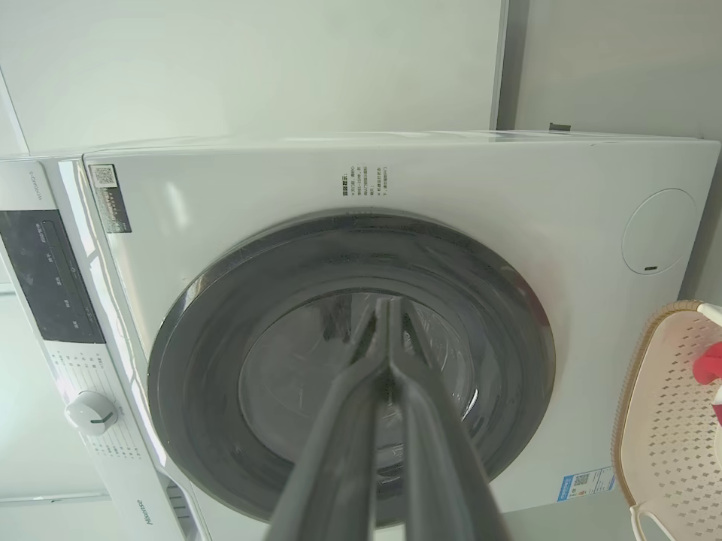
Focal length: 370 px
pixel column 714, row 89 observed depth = 0.424 metres
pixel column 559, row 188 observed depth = 0.404 metres
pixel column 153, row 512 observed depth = 0.578 metres
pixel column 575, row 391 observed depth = 0.500 metres
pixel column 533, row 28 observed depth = 0.916 metres
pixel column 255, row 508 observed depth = 0.507 metres
